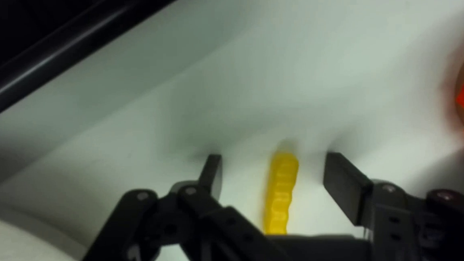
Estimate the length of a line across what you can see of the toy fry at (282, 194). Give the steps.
Physical size ≈ 1.4 cm
Edge pixels: (266, 191), (292, 196)
Size in pixels = √((292 − 266)² + (196 − 191)²) = 26 px
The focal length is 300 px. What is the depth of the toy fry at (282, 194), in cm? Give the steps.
Depth = focal length × physical size / size in pixels = 300 × 1.4 / 26 = 16.2 cm
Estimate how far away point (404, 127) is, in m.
0.162
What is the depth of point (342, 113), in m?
0.159
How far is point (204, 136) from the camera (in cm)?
16.0
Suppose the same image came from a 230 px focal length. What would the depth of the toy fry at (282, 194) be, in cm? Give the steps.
Depth = focal length × physical size / size in pixels = 230 × 1.4 / 26 = 12.4 cm
